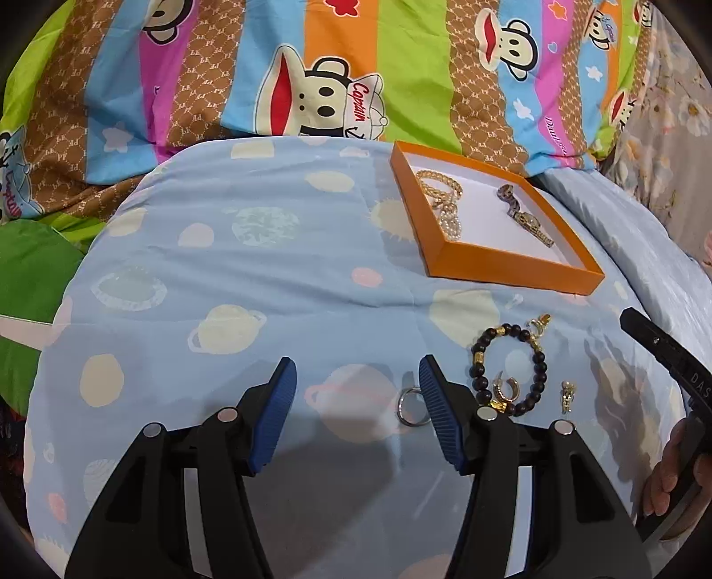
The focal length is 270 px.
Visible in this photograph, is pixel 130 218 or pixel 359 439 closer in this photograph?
pixel 359 439

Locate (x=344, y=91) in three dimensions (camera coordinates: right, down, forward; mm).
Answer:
(-18, -319, 360)

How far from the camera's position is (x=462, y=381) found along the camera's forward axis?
14.1cm

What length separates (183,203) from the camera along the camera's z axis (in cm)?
19.9

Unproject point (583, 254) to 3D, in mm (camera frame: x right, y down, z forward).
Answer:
(255, -38, 227)

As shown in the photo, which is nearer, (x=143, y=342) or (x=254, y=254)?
(x=143, y=342)

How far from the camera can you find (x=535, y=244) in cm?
25.8

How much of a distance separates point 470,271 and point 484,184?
226 mm

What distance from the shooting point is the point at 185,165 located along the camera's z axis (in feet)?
0.80

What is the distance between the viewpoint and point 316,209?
21.9 centimetres

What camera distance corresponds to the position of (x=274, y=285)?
16.2 cm

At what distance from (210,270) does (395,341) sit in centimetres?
12.5

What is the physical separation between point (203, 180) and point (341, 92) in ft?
0.90

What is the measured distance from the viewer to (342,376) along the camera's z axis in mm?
133

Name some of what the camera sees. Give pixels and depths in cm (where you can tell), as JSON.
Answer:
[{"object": "silver ring", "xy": [411, 407]}, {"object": "striped monkey-print quilt", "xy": [311, 67], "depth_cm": 31.7}, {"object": "gold bangle", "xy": [438, 185]}, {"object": "gold hoop earring", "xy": [507, 389]}, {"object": "pearl chain", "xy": [450, 221]}, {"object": "gold watch", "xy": [527, 218], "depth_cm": 27.2}]

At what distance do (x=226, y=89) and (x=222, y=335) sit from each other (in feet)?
1.39

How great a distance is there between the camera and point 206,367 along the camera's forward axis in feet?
0.40

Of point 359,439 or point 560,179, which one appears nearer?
point 359,439
